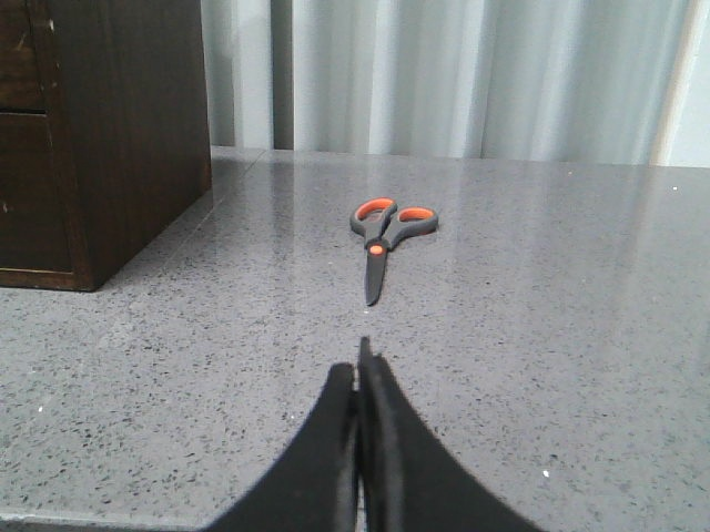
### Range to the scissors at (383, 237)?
Maybe 454 millimeters.

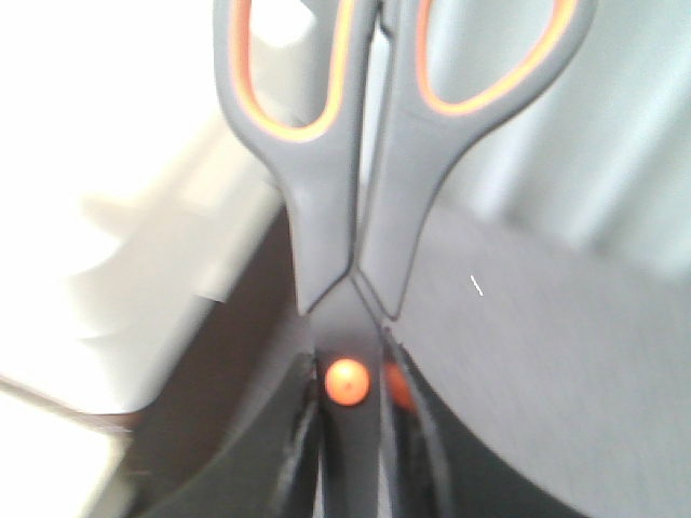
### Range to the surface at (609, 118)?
Maybe 542 millimeters.

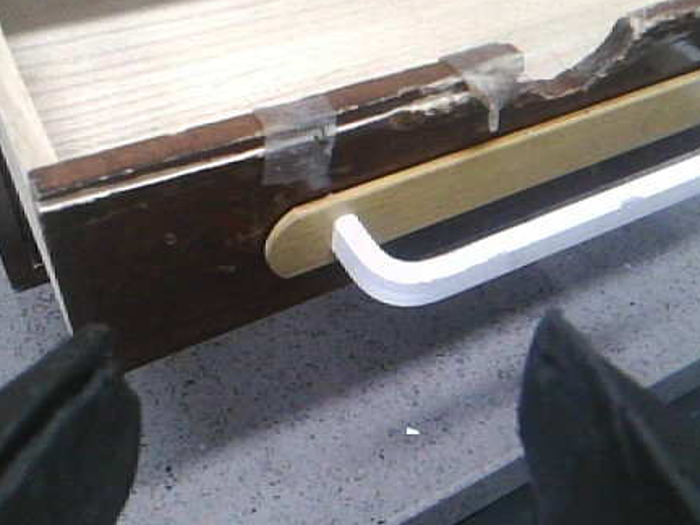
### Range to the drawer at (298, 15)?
Maybe 354 millimeters.

